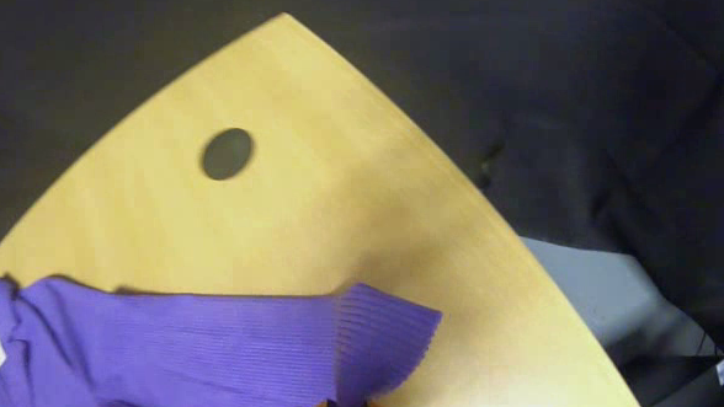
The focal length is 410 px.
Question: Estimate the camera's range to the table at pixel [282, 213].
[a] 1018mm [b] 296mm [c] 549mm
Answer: b

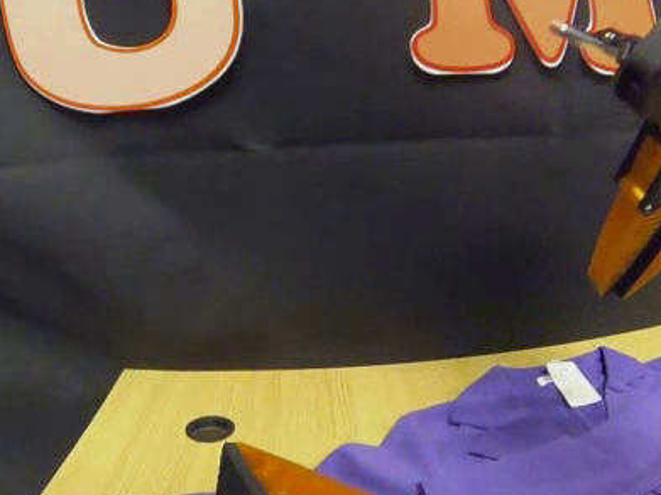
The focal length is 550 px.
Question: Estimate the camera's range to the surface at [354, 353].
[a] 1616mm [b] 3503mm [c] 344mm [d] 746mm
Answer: d

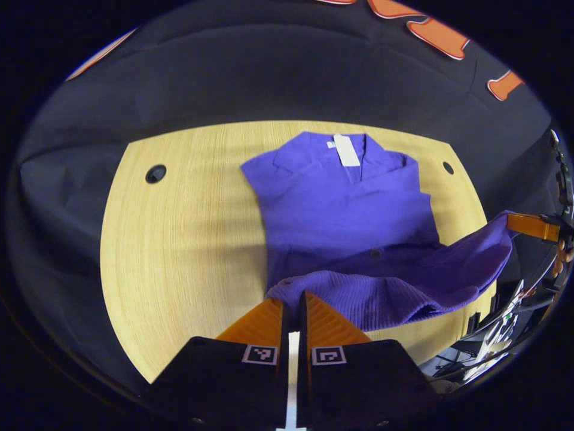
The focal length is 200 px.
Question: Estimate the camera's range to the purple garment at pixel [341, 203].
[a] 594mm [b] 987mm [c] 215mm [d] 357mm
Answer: d

